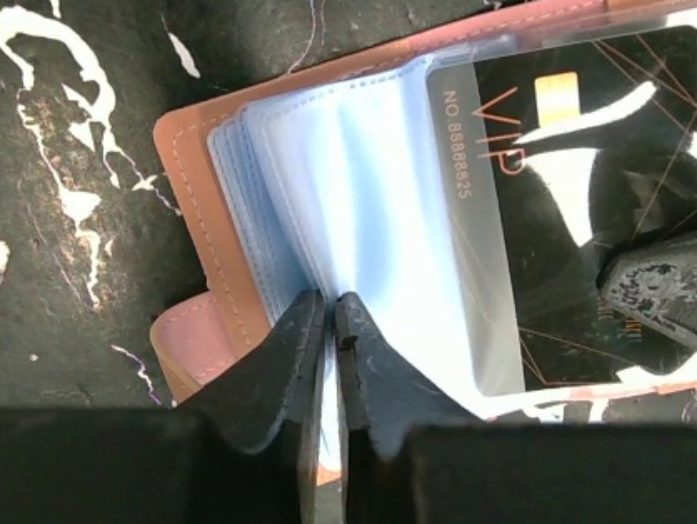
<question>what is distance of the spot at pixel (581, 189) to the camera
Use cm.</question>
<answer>approximately 14.2 centimetres</answer>
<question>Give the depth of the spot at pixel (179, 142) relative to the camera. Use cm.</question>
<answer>approximately 13.8 centimetres</answer>
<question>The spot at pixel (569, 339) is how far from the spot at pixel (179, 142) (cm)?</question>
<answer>approximately 10.2 centimetres</answer>
